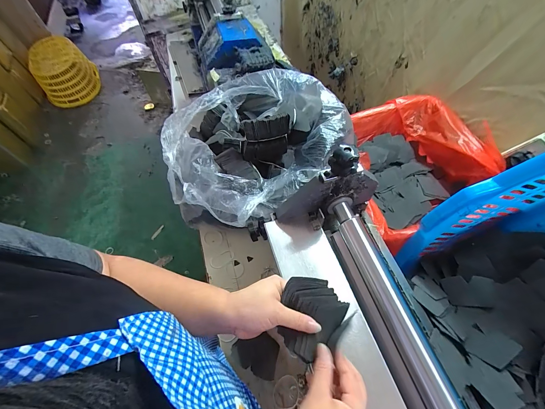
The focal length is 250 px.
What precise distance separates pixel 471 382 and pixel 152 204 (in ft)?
4.964

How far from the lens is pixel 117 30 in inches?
75.67

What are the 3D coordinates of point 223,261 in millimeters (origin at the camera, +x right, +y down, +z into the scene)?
(-123, 144, 629)

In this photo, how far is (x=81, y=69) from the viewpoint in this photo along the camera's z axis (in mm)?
1702

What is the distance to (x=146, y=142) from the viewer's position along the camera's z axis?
1706 mm

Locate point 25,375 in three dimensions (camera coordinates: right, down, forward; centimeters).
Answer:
(-13.5, 9.3, 13.6)

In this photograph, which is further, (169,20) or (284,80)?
(169,20)

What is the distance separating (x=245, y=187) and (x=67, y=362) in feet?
1.274

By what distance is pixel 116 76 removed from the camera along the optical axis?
182.7 centimetres

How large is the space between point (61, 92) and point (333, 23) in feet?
5.788

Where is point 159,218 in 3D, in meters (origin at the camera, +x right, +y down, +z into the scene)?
(-0.666, 0.082, 1.470)

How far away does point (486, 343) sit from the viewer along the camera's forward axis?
16.46 inches

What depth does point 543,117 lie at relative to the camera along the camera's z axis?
0.465m

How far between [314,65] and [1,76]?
1.744 meters

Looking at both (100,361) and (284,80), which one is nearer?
(100,361)

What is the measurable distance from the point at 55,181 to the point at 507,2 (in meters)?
2.072

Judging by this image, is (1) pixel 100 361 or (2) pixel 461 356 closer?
(1) pixel 100 361

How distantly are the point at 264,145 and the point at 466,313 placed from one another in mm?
507

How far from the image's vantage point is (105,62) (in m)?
1.892

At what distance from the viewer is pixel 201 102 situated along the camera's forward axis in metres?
0.599

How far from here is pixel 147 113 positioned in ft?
5.937

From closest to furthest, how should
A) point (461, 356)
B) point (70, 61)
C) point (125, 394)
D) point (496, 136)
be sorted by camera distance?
point (125, 394) < point (461, 356) < point (496, 136) < point (70, 61)

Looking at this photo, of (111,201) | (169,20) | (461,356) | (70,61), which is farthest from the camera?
(70,61)
